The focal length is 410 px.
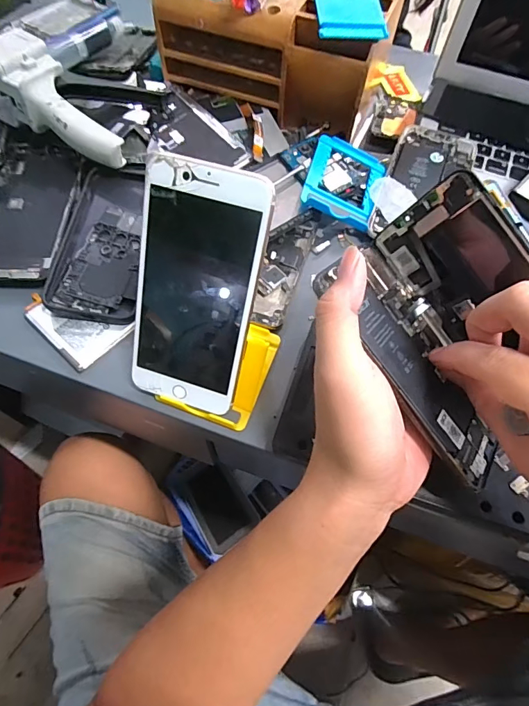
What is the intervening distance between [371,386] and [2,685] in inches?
39.29

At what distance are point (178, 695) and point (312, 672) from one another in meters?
0.681

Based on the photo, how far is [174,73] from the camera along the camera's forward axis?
1.375 ft

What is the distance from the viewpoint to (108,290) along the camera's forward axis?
31.8cm

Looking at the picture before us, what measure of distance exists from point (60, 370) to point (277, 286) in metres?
0.179

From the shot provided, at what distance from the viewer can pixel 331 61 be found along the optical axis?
0.357 metres

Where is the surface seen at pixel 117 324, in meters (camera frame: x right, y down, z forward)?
(-0.115, -0.022, 0.318)

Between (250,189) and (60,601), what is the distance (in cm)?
43.7

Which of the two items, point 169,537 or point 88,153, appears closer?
point 88,153

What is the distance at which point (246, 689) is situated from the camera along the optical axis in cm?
26.0

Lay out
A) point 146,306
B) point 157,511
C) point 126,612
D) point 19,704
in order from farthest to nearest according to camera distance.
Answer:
point 19,704
point 157,511
point 126,612
point 146,306

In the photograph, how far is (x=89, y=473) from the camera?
1.495ft

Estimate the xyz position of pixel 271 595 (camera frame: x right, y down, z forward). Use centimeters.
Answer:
(0.4, 13.8, 23.1)

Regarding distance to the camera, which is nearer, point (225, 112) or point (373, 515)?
point (373, 515)

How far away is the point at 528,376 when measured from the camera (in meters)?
0.190

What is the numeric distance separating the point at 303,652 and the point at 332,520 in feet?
2.498

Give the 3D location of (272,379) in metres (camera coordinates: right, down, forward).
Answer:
(0.006, 0.020, 0.305)

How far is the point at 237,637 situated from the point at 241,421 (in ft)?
0.421

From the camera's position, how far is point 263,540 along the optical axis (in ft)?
0.785

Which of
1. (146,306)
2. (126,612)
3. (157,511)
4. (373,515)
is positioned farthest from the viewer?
(157,511)

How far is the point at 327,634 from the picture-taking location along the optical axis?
0.815 metres

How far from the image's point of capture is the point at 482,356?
209 mm

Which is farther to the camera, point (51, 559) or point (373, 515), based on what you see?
point (51, 559)
